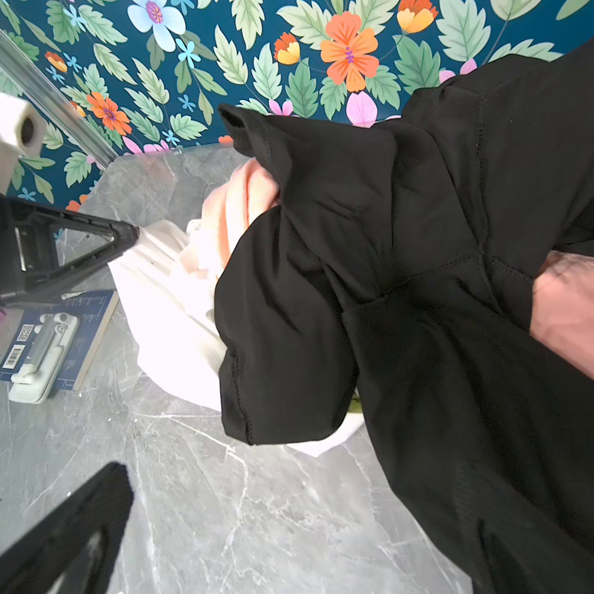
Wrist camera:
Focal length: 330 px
For the tool tip to get to the black garment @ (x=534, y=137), move it 17 centimetres to the right, 7 centimetres up and 18 centimetres forward.
